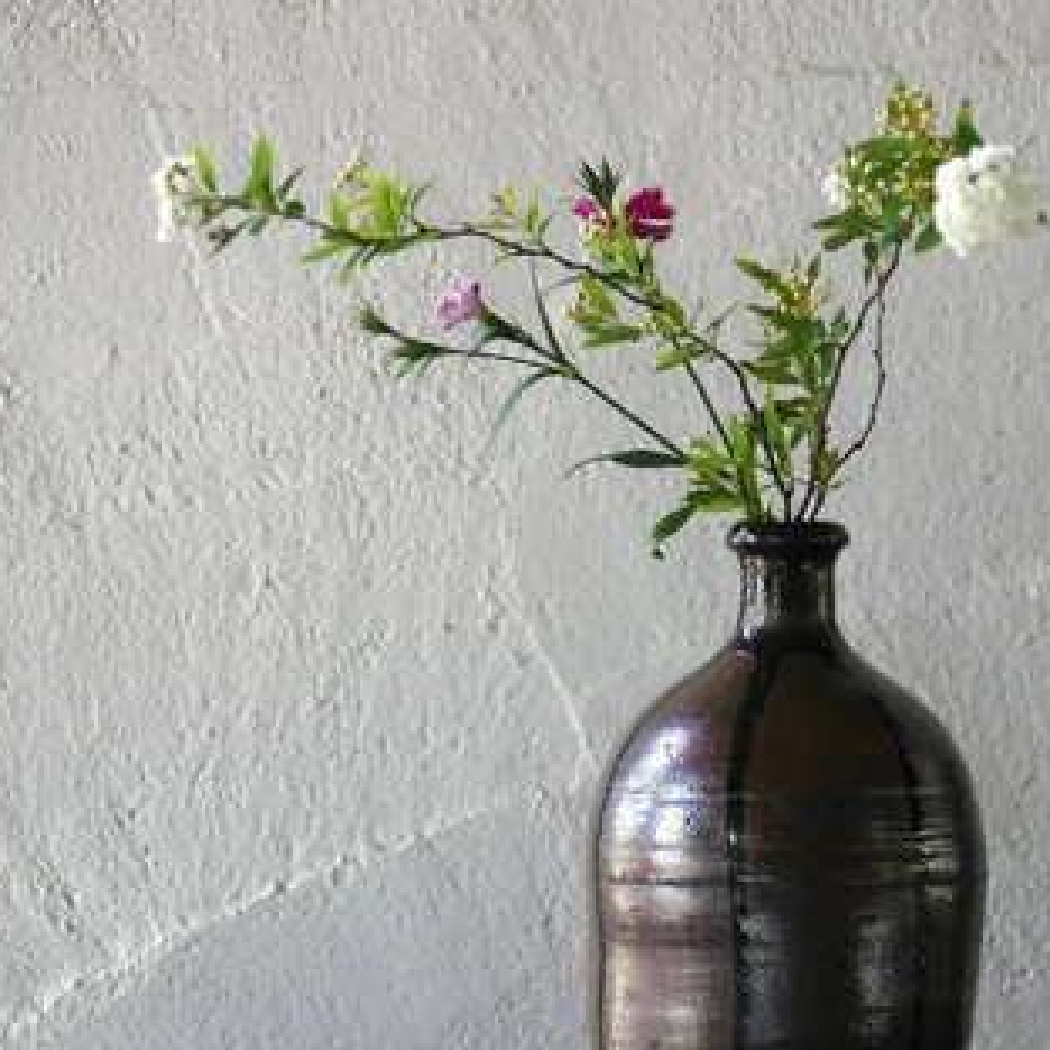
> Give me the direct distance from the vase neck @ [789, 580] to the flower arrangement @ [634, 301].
About 0.14 m
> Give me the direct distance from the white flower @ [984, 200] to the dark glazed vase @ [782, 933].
About 0.28 m
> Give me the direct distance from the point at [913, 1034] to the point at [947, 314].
About 0.38 m
